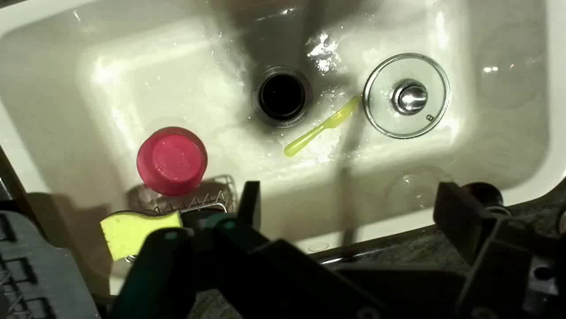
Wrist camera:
Let's figure out how wide the pink bowl is. [centimetres] Digits only.
Answer:
12.5
How far away from the viewer does the pink bowl sit? [centimetres] Digits only.
Answer:
61.9
